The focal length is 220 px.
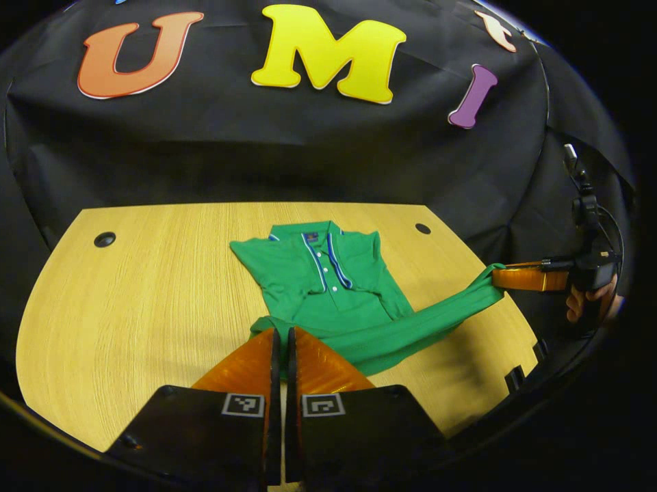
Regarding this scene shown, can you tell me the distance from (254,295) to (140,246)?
240 millimetres

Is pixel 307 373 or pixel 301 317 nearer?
pixel 307 373

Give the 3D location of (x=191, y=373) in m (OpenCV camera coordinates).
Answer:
(-0.141, 0.161, 0.163)

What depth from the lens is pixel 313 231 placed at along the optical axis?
422 millimetres

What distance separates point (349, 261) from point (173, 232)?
1.099ft

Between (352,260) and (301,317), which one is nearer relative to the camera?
(301,317)

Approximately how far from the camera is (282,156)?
0.448 metres

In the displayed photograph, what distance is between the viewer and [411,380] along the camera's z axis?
23.1 centimetres

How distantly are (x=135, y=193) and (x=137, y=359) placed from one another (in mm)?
449

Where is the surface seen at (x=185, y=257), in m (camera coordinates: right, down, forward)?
(-0.227, 0.022, 0.292)

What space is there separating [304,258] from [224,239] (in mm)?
150

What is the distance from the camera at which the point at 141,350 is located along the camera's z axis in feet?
0.504

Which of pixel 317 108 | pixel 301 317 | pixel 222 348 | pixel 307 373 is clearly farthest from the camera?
pixel 317 108

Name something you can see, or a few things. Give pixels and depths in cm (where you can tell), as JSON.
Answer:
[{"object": "wooden table", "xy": [140, 301], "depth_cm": 20.4}, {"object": "green polo shirt", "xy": [332, 286]}]

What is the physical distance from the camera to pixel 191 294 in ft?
0.804

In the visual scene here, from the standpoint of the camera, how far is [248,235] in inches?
14.91

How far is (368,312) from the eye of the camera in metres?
0.312

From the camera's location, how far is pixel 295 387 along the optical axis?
0.256 ft
